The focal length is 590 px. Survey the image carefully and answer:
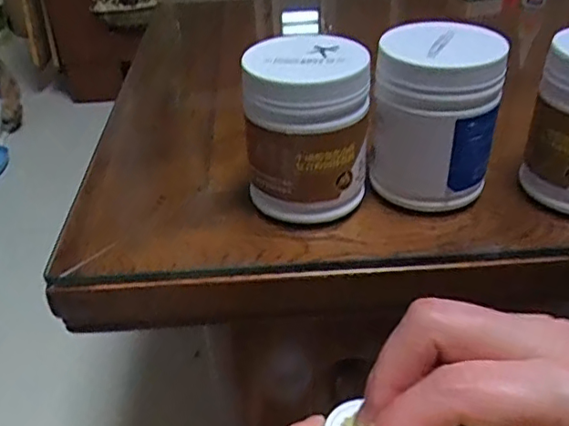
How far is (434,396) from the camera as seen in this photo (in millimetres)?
192

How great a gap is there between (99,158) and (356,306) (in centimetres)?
25.8

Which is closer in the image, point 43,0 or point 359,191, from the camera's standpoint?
point 359,191

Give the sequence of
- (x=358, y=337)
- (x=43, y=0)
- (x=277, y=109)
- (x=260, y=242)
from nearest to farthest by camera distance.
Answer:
(x=277, y=109) → (x=260, y=242) → (x=358, y=337) → (x=43, y=0)

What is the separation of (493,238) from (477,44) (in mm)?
138

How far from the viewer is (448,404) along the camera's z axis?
0.623ft

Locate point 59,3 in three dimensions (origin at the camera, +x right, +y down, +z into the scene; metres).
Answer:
(-0.584, -0.546, 1.543)

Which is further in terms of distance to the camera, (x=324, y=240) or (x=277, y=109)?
(x=324, y=240)

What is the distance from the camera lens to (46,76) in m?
1.806

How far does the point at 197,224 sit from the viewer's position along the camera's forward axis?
1.467 ft

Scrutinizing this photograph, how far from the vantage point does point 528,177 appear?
0.438 m

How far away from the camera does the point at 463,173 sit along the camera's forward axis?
1.391 ft

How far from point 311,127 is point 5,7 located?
6.777 feet

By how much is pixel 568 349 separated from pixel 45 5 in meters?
1.659

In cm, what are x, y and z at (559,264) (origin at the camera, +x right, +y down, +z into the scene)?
(19.1, 3.6, 41.2)

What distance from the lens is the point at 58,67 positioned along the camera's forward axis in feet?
5.649

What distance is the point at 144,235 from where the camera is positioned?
0.444 metres

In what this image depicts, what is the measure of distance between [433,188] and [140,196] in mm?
229

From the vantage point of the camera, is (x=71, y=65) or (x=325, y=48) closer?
(x=325, y=48)

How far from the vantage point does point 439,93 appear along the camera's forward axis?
37.7 cm

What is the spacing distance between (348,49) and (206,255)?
0.563 ft

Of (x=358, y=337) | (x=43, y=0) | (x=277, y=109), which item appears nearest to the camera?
(x=277, y=109)

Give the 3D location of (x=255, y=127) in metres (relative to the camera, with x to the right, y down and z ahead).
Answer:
(-0.020, -0.058, 0.407)
